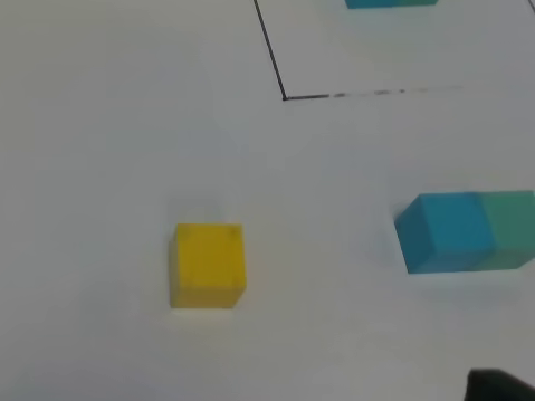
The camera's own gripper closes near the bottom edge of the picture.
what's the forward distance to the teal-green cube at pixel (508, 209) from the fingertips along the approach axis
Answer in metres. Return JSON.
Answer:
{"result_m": 0.305}
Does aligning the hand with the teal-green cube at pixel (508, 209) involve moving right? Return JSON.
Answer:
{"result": true}
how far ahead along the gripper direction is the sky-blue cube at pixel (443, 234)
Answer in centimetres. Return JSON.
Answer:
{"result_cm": 28.8}
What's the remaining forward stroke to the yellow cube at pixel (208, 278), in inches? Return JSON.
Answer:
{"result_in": 9.6}
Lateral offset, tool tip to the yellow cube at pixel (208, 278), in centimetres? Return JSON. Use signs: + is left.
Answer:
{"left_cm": -1.2}
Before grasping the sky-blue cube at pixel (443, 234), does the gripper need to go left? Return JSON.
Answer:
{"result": false}
